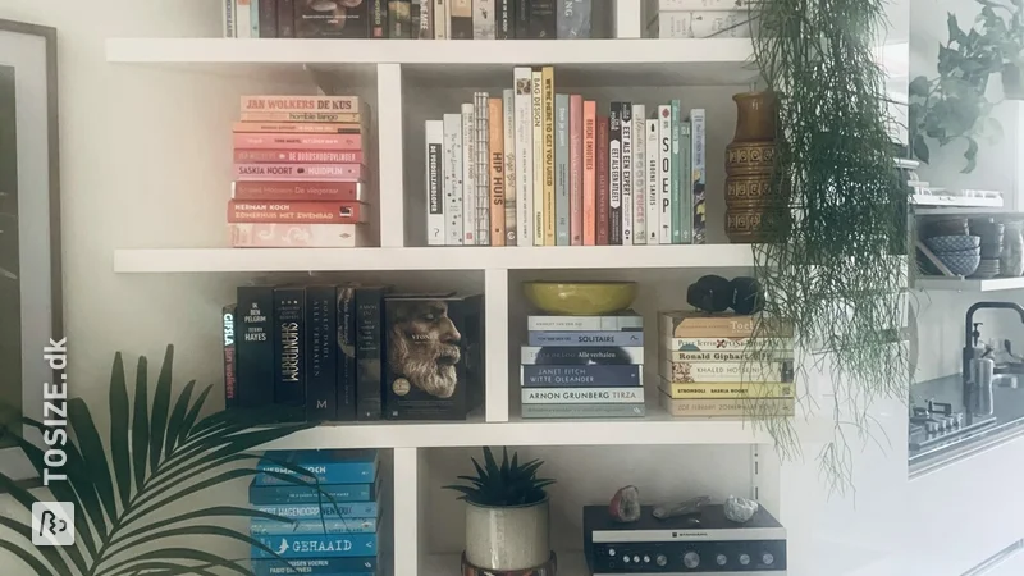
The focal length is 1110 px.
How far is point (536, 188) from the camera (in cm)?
183.5
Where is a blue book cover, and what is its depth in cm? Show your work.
Position in the image: (318, 545)
Edges: (252, 547), (375, 544)
Apparent size = √((375 − 252)² + (547 − 544)²) = 123 px
Actual size ≈ 20.6 cm
Depth = focal length × actual size ÷ apparent size = 1110 × 20.6 ÷ 123 = 185.9 cm
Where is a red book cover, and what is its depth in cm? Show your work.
Position in the image: (576, 169)
Edges: (575, 94), (576, 245)
Apparent size = √((576 − 575)² + (245 − 94)²) = 151 px
Actual size ≈ 25.0 cm
Depth = focal length × actual size ÷ apparent size = 1110 × 25.0 ÷ 151 = 183.8 cm
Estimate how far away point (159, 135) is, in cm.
197.5
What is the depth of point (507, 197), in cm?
183.9
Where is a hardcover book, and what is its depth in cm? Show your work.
Position in the image: (433, 356)
Edges: (425, 419), (439, 295)
Apparent size = √((439 − 425)² + (419 − 295)²) = 125 px
Actual size ≈ 20.9 cm
Depth = focal length × actual size ÷ apparent size = 1110 × 20.9 ÷ 125 = 185.6 cm
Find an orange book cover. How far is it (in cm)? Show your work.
Position in the image: (497, 169)
Edges: (496, 99), (497, 245)
Apparent size = √((497 − 496)² + (245 − 99)²) = 146 px
Actual size ≈ 24.1 cm
Depth = focal length × actual size ÷ apparent size = 1110 × 24.1 ÷ 146 = 183.2 cm
